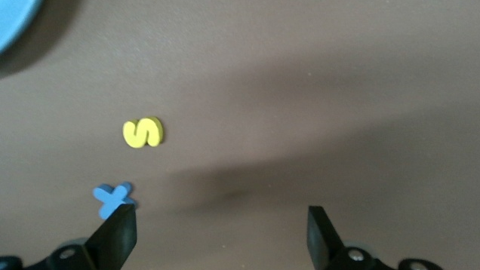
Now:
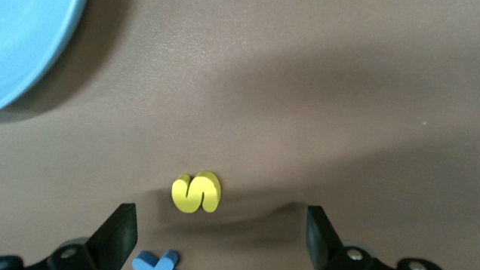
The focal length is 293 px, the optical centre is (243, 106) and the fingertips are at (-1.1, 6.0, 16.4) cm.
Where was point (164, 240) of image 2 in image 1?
[117, 172]
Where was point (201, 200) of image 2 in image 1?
[146, 137]
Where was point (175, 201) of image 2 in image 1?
[126, 138]
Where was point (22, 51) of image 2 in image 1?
out of view
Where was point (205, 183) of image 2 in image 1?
[149, 124]
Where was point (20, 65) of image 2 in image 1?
out of view
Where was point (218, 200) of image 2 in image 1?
[160, 137]
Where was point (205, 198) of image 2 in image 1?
[149, 136]
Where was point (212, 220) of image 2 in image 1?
[157, 155]
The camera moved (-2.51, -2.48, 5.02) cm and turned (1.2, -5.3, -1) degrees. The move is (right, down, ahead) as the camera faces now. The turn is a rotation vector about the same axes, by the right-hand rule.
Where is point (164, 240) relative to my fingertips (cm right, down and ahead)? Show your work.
Same point in image 1: (117, 172)
Lens distortion: small
Corrected for the turn = (117, 172) rotated by (-1.2, 5.3, 1) degrees = (146, 174)
Shift in y = 174 - 240 = -66 px
Pixels from centre = 174 - 106 = 68 px
Depth = (focal length * move down - pixels from centre * move ahead) / shift = (293 * (-2.48) - 68 * 5.02) / (-66) = (-726.64 - 341.36) / (-66) = -1068 / (-66) = 16.2 cm
Right of the camera = (x - centre x) * depth / focal length = (164 - 243) * 16.2 / 293 = -4.4 cm
Down from the camera = (y - centre y) * depth / focal length = (240 - 106) * 16.2 / 293 = 7.4 cm
From the fingertips = (right, down, depth) - fingertips = (-4.4, 7.4, 16.2) - (-1.1, 6.0, 16.4) = (-3.3, 1.4, -0.2) cm
Between the fingers? maybe
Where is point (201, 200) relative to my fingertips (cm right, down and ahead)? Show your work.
Same point in image 1: (146, 137)
Lens distortion: small
Corrected for the turn = (146, 137) rotated by (-1.2, 5.3, 1) degrees = (175, 141)
Shift in y = 141 - 200 = -59 px
Pixels from centre = 141 - 106 = 35 px
Depth = (focal length * move down - pixels from centre * move ahead) / shift = (293 * (-2.48) - 35 * 5.02) / (-59) = (-726.64 - 175.7) / (-59) = -902.34 / (-59) = 15.3 cm
Right of the camera = (x - centre x) * depth / focal length = (201 - 243) * 15.3 / 293 = -2.2 cm
Down from the camera = (y - centre y) * depth / focal length = (200 - 106) * 15.3 / 293 = 4.9 cm
From the fingertips = (right, down, depth) - fingertips = (-2.2, 4.9, 15.3) - (-1.1, 6.0, 16.4) = (-1.1, -1.1, -1.1) cm
Between the fingers? maybe
